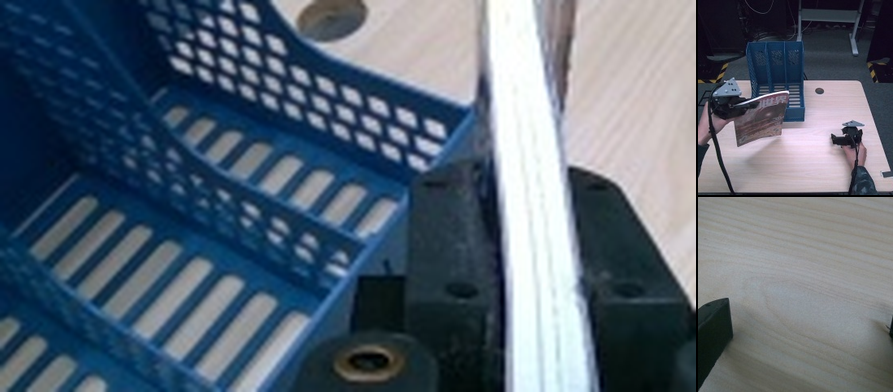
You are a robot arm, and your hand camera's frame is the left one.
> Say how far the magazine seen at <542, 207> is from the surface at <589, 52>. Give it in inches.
18.0
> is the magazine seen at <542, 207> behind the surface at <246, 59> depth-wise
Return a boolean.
false
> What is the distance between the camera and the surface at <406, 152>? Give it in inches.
17.8
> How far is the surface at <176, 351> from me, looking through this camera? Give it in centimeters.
44.9
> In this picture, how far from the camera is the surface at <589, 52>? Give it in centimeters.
51.3
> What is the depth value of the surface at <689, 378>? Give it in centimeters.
6.9
